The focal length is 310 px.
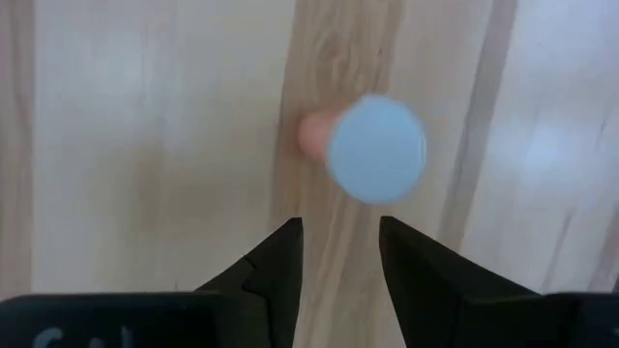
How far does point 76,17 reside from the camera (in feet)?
0.36

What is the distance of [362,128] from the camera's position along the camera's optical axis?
78 mm

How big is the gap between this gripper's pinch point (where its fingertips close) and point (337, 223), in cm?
4.0

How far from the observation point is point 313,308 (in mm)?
157

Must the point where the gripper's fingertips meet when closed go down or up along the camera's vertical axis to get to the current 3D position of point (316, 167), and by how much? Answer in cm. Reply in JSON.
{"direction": "up", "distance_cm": 2.3}

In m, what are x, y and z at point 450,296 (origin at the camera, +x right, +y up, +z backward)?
(0.027, -0.023, -0.061)

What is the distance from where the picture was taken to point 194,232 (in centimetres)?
13.5

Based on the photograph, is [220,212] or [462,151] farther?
[462,151]

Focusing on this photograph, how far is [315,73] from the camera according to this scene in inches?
5.22

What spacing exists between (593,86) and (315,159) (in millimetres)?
158

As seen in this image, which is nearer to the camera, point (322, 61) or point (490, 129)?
point (322, 61)

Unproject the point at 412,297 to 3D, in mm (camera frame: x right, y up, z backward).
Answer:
(25, -30, -79)

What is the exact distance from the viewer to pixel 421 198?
0.518 ft

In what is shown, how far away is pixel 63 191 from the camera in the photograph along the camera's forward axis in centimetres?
12.0

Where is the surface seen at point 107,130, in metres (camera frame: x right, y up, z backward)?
(-0.078, 0.018, -0.119)

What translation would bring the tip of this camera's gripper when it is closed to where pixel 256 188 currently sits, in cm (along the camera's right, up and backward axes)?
(-3.4, 1.4, -2.8)

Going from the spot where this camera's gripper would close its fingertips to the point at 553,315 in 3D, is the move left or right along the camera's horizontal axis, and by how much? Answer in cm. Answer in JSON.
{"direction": "right", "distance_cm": 2.0}

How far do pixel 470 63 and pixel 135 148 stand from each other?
0.15 m

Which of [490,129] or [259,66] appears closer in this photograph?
[259,66]

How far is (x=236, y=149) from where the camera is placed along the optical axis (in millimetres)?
132

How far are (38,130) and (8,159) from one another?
1.5 cm

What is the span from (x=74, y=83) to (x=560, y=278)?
10.72 inches

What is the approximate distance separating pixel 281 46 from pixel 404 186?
0.262ft

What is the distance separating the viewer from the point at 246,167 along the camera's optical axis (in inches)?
5.29

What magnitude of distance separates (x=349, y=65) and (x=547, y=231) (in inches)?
6.06
